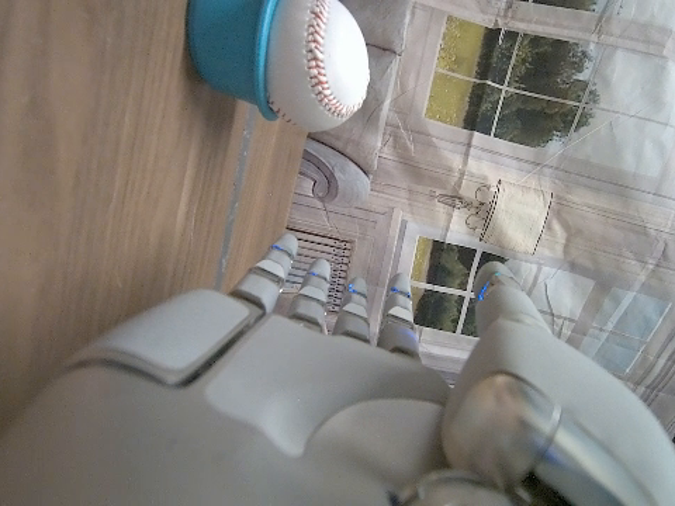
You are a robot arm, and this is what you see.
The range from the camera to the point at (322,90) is 181 mm.
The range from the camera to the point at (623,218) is 509 mm.
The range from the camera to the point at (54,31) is 119 mm.
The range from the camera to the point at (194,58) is 192 mm.
